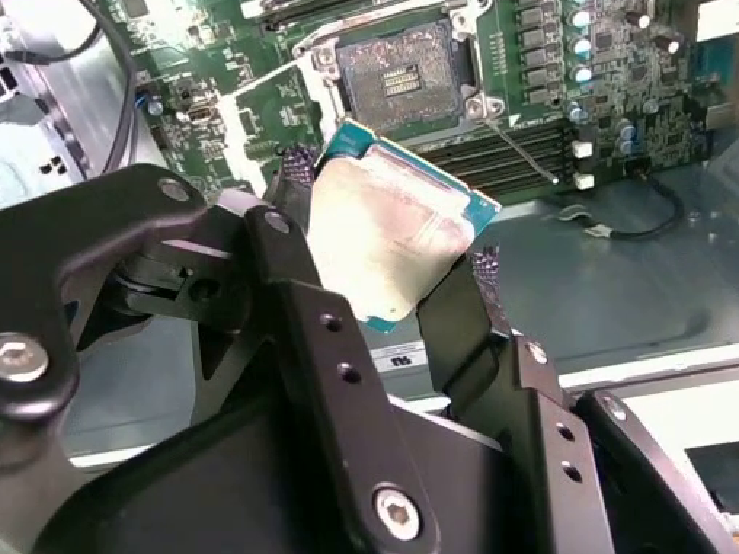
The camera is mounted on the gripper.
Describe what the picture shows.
A black two-fingered gripper holds a processor chip near an open socket on a circuit board inside a metal case.
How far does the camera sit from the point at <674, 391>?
23.4 centimeters
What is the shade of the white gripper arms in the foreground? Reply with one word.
Black
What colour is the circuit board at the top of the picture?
Green
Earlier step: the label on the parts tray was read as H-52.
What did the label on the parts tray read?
The label on the parts tray read H-52.
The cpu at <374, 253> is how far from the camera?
14.7 centimeters
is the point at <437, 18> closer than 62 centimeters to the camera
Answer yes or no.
yes
